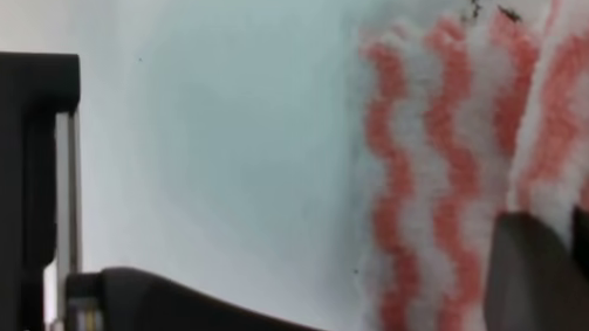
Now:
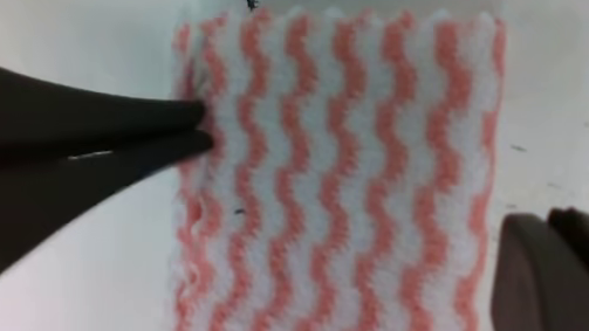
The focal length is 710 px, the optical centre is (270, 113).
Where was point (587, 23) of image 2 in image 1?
out of view
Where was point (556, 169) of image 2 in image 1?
out of view
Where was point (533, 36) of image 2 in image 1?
out of view
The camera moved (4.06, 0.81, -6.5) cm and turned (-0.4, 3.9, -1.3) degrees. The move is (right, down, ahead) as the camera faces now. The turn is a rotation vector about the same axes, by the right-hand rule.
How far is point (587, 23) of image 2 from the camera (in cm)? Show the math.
In image 1: out of view, so can't triangulate
Depth ~ 18.6 cm
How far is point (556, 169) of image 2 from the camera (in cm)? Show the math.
In image 1: out of view, so can't triangulate
Depth ~ 18.7 cm
